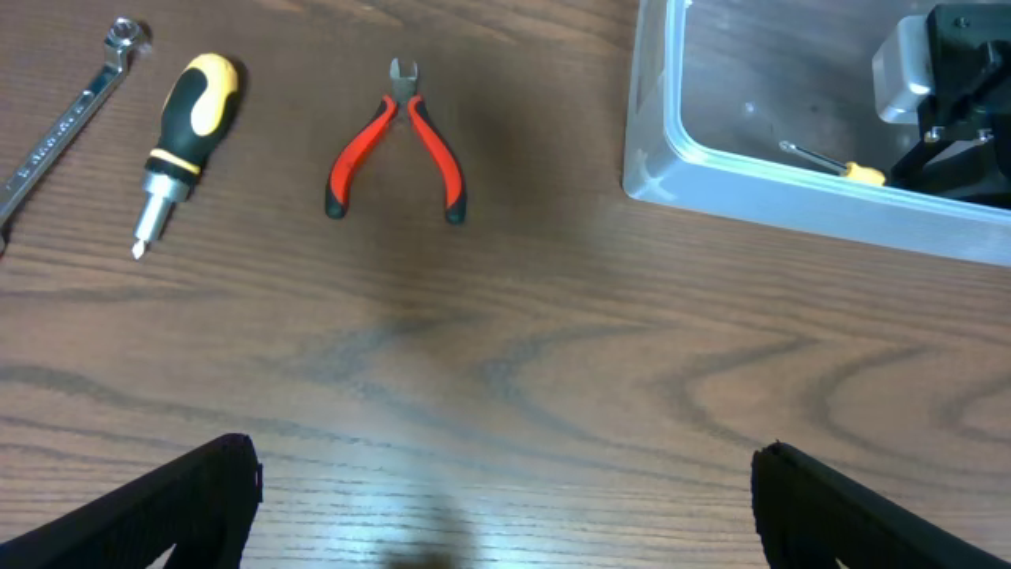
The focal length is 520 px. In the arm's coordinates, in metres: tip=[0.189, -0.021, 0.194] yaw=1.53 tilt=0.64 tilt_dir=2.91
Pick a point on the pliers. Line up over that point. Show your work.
Pliers: at (353, 157)
Spot straight below the gripper: (456, 404)
Offset right in the picture ≈ -0.065 m
Offset up in the picture ≈ 0.143 m
Picture right, in the arm's axes = (cos(yaw), sin(yaw)) = (cos(1.53), sin(1.53)) = (0.041, 0.999)
Picture up, in the arm's axes = (-sin(yaw), cos(yaw)) = (-0.999, 0.041)
Move = offset right × picture right + offset up × picture up = -0.065 × (0.041, 0.999) + 0.143 × (-0.999, 0.041) = (-0.146, -0.059) m
Goal = tip + move = (0.189, -0.021) + (-0.146, -0.059) = (0.043, -0.080) m
Distance to move = √((-0.146)² + (-0.059)²) = 0.157 m
Already lined up (within 0.02 m)? 0.157 ≥ 0.02, so no
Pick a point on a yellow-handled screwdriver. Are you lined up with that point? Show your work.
Yellow-handled screwdriver: at (198, 113)
Spot straight below the gripper: (456, 404)
Offset right in the picture ≈ -0.144 m
Offset up in the picture ≈ 0.155 m
Picture right, in the arm's axes = (cos(yaw), sin(yaw)) = (cos(1.53), sin(1.53)) = (0.041, 0.999)
Picture up, in the arm's axes = (-sin(yaw), cos(yaw)) = (-0.999, 0.041)
Move = offset right × picture right + offset up × picture up = -0.144 × (0.041, 0.999) + 0.155 × (-0.999, 0.041) = (-0.161, -0.138) m
Goal = tip + move = (0.189, -0.021) + (-0.161, -0.138) = (0.028, -0.159) m
Distance to move = √((-0.161)² + (-0.138)²) = 0.212 m
Lined up (within 0.02 m)? 0.212 ≥ 0.02, so no
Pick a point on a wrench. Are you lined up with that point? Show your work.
Wrench: at (124, 38)
Spot straight below the gripper: (456, 404)
Offset right in the picture ≈ -0.198 m
Offset up in the picture ≈ 0.207 m
Picture right, in the arm's axes = (cos(yaw), sin(yaw)) = (cos(1.53), sin(1.53)) = (0.041, 0.999)
Picture up, in the arm's axes = (-sin(yaw), cos(yaw)) = (-0.999, 0.041)
Move = offset right × picture right + offset up × picture up = -0.198 × (0.041, 0.999) + 0.207 × (-0.999, 0.041) = (-0.215, -0.189) m
Goal = tip + move = (0.189, -0.021) + (-0.215, -0.189) = (-0.026, -0.210) m
Distance to move = √((-0.215)² + (-0.189)²) = 0.286 m
Lined up (within 0.02 m)? 0.286 ≥ 0.02, so no
